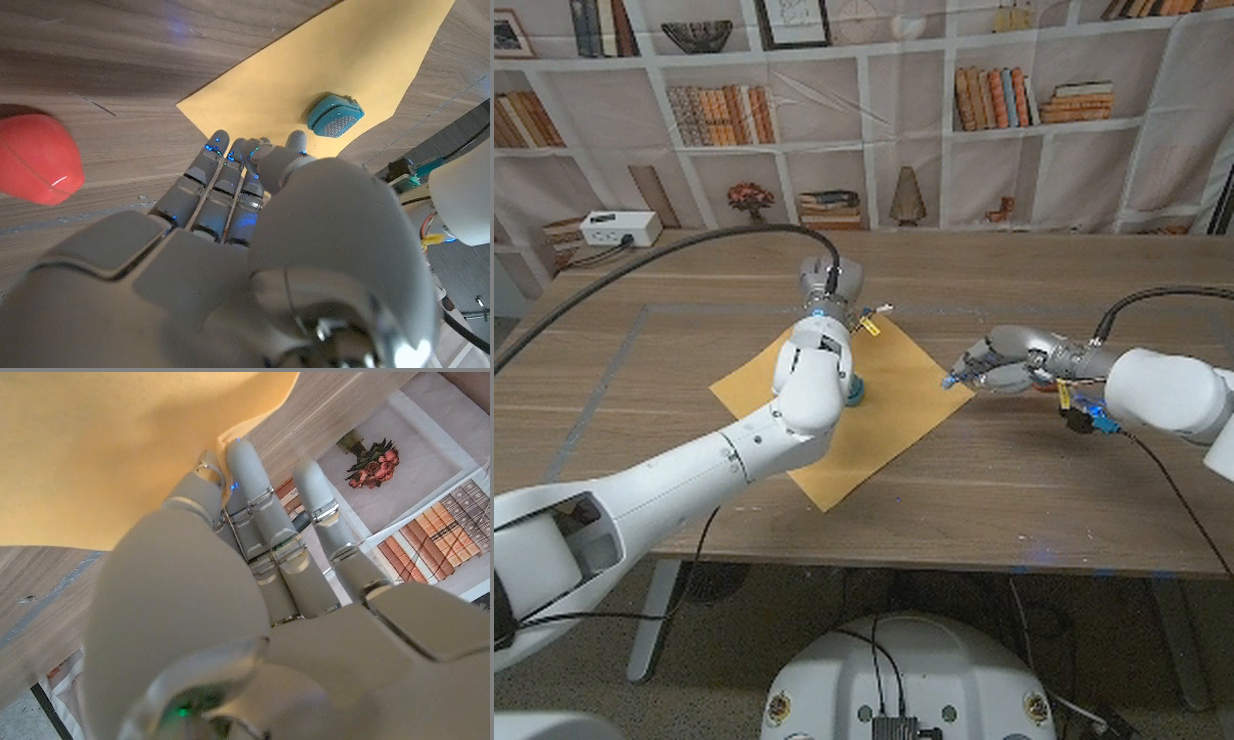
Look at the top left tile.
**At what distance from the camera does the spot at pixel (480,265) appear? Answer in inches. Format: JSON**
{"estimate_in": 80.5}

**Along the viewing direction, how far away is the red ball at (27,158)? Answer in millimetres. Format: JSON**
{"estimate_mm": 154}

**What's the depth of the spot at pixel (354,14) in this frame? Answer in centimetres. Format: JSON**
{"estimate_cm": 21.1}

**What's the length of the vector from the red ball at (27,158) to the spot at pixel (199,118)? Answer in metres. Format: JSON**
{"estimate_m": 0.141}

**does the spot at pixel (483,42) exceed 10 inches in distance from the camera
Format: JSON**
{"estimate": true}

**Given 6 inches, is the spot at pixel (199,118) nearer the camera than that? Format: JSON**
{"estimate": false}

